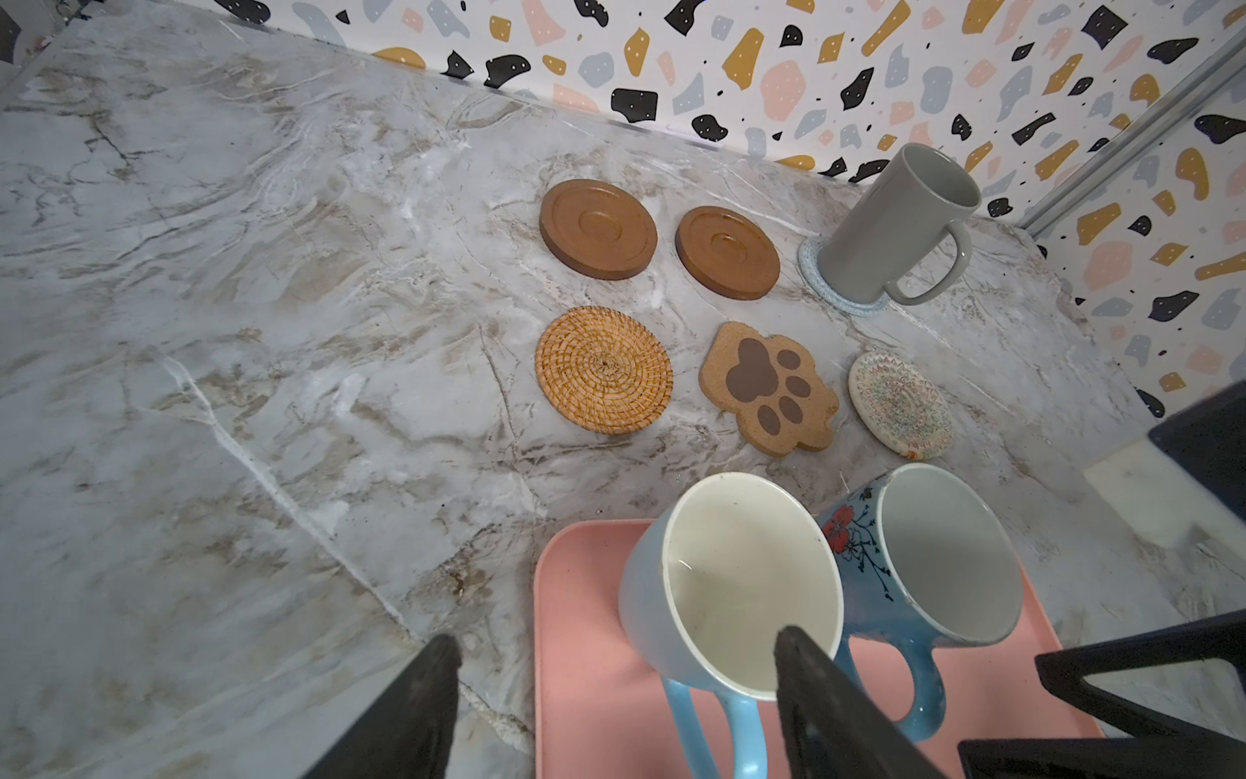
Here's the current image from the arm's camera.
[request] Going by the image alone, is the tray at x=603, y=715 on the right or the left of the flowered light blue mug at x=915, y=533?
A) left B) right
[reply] A) left
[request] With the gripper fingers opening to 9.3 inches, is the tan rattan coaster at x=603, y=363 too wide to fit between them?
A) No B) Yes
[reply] A) No
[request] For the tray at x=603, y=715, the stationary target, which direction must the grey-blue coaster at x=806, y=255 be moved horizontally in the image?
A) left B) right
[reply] A) left
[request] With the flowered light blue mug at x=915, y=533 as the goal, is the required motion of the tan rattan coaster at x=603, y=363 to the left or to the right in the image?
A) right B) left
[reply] A) right
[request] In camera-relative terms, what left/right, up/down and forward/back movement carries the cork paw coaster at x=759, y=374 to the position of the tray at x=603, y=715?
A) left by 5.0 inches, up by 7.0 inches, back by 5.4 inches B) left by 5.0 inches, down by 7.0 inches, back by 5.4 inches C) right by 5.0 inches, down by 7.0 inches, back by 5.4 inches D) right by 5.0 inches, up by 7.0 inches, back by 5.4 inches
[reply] B) left by 5.0 inches, down by 7.0 inches, back by 5.4 inches
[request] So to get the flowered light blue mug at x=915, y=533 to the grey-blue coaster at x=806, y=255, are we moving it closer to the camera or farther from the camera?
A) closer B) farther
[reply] B) farther
